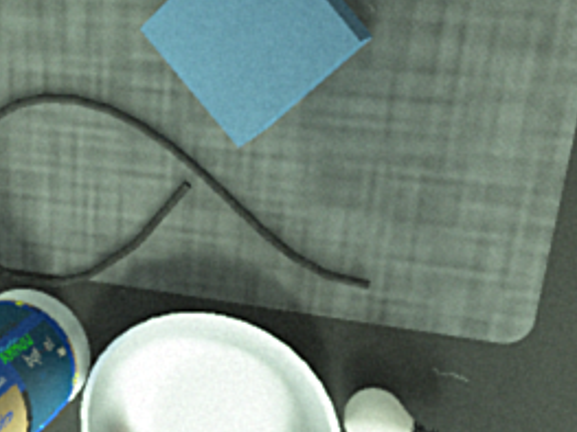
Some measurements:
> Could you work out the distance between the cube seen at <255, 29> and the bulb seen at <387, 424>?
0.164 m
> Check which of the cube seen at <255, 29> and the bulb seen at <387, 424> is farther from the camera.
The bulb
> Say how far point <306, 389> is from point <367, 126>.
0.111 m
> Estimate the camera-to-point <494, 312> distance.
0.344 m
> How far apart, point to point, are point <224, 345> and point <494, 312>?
0.112 m
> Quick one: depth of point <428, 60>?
0.327 m
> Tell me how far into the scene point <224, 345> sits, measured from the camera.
0.360 m
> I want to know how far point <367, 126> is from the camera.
0.336 m
